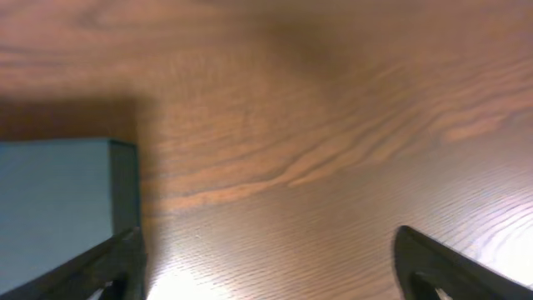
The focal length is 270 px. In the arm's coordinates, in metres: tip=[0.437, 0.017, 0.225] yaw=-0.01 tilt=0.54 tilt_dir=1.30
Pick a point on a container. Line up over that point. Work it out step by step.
Container: at (54, 209)
Going straight down, the gripper lands at: (234, 195)
Error right in the picture ≈ -0.149 m
Error up in the picture ≈ -0.004 m
Picture right, in the arm's axes = (cos(yaw), sin(yaw)) = (cos(-0.01), sin(-0.01)) = (1.000, -0.010)
Picture up, in the arm's axes = (-sin(yaw), cos(yaw)) = (0.010, 1.000)
Move = error right × picture right + error up × picture up = -0.149 × (1.000, -0.010) + (-0.004) × (0.010, 1.000) = (-0.149, -0.003) m
Goal = tip + move = (0.437, 0.017) + (-0.149, -0.003) = (0.288, 0.014) m
Length of the move = √((-0.149)² + (-0.003)²) = 0.149 m
Already lined up (within 0.02 m)? 0.149 ≥ 0.02, so no
